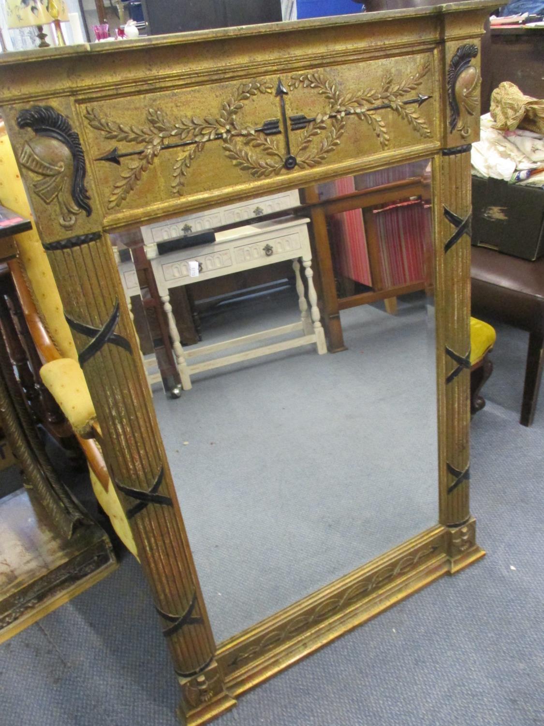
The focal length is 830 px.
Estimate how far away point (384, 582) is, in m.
1.980
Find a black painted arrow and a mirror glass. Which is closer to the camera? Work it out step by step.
Black painted arrow: at (266, 128), depth ≈ 147.7 cm
Mirror glass: at (278, 385), depth ≈ 182.9 cm
Depths: 147.7 < 182.9
Closer: black painted arrow
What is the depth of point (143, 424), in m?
1.569
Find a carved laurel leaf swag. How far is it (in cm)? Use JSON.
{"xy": [253, 138], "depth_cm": 147.5}
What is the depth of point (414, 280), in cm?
181.0
